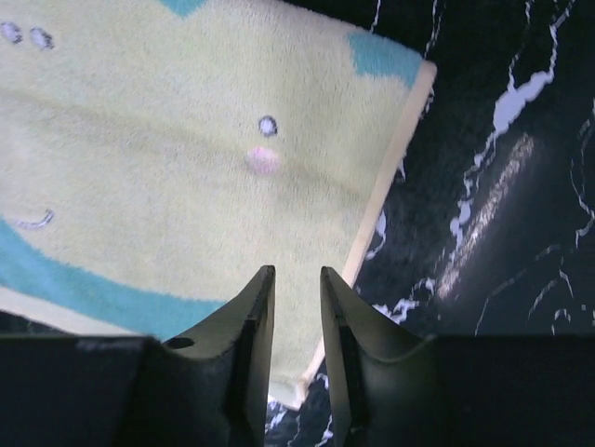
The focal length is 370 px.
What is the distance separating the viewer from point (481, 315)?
20.4cm

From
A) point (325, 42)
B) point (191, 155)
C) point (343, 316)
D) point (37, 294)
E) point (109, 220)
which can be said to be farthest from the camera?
point (37, 294)

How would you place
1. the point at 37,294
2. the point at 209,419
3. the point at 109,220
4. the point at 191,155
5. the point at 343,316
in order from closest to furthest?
the point at 209,419 < the point at 343,316 < the point at 191,155 < the point at 109,220 < the point at 37,294

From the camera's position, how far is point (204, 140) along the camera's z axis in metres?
0.170

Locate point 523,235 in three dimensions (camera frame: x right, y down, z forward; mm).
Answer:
(110, 4, 179)

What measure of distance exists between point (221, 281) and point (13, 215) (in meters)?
0.137

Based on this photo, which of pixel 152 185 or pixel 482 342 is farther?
pixel 152 185

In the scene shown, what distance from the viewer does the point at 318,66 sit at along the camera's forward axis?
0.498ft

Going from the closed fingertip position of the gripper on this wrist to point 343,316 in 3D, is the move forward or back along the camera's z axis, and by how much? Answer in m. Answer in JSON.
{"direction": "back", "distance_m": 0.056}

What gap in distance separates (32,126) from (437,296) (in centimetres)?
23.2

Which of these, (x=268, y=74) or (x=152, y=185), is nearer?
(x=268, y=74)

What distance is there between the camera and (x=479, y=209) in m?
0.177

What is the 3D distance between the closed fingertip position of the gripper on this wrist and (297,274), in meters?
0.049

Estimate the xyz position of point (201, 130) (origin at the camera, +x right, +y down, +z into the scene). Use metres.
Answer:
(-0.046, -0.045, 0.168)

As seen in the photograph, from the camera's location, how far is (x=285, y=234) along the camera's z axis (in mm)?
188

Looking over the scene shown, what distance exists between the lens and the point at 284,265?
0.198 metres

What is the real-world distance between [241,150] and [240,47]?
4.4 centimetres

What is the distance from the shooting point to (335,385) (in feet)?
0.322

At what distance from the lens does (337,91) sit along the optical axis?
0.508ft

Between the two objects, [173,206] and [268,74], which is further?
[173,206]

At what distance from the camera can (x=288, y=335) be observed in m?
0.225

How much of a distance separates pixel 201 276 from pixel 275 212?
6.9 cm

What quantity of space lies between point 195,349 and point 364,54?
0.131 m

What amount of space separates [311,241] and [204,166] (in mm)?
65

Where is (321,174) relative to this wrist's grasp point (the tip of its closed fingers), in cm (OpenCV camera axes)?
(1.1, -4.4, 2.2)

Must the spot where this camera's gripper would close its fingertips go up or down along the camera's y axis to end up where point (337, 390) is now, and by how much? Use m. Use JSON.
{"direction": "down", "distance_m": 0.022}

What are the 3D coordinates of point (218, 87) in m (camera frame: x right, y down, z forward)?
(-0.036, -0.061, 0.159)
